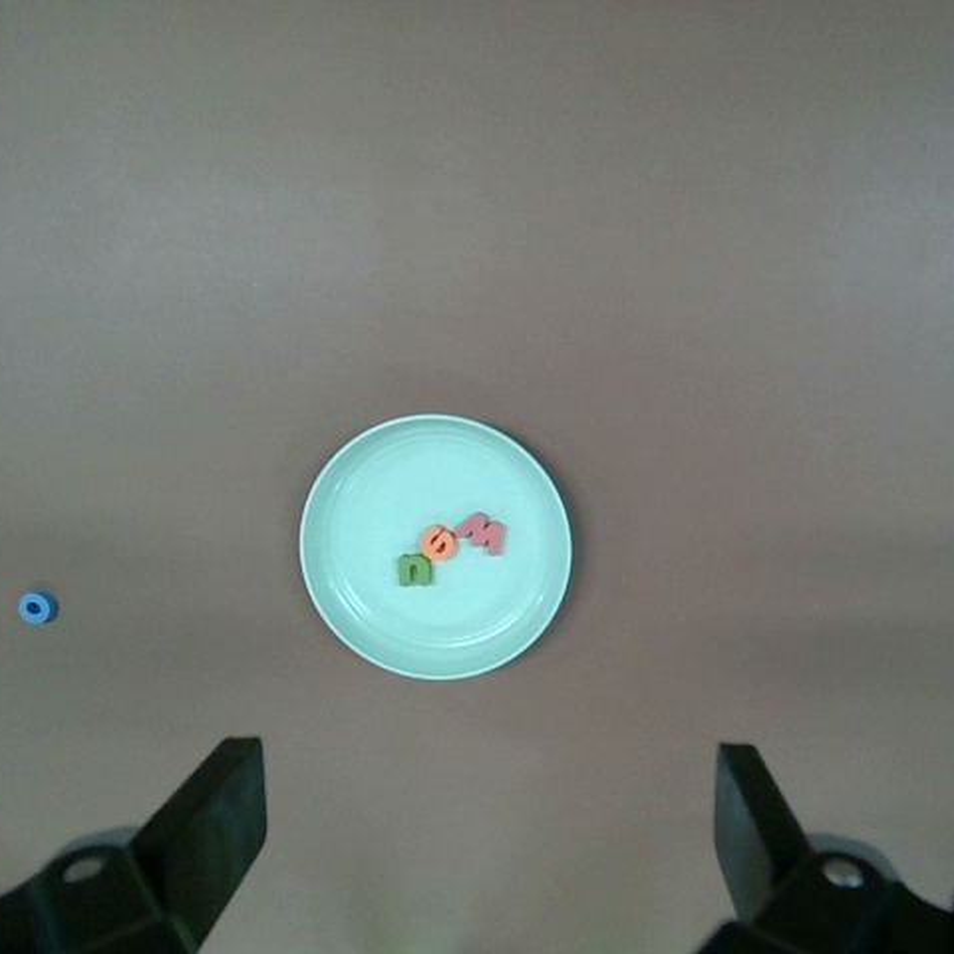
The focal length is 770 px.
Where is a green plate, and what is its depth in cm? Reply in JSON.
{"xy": [354, 617], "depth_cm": 58.7}
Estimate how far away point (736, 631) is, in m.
0.591
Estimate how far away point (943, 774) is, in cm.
60.5
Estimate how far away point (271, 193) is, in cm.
54.8
